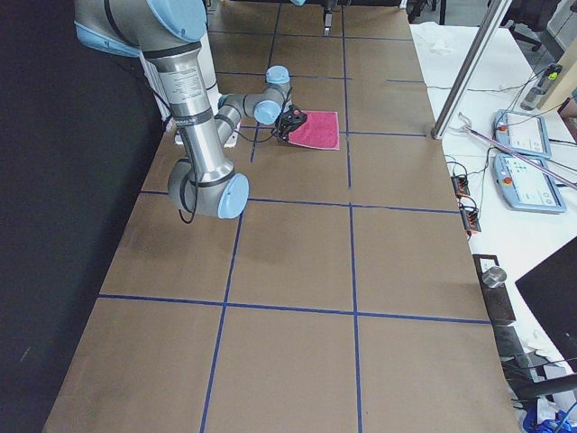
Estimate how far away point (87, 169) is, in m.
1.064
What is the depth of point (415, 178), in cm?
131.0
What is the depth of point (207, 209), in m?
0.843
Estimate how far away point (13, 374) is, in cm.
84.3
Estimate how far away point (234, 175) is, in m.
0.827
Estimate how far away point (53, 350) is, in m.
1.003
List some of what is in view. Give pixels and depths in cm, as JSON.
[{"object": "pink square towel", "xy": [321, 129], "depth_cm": 146.3}, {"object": "aluminium frame post", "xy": [497, 14], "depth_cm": 101.5}, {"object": "silver metal cup", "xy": [495, 276], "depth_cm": 108.7}, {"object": "black computer monitor", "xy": [551, 287], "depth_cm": 87.7}, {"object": "long grabber stick tool", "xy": [469, 126], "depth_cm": 161.7}, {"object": "black office chair", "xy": [528, 19], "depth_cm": 302.2}]
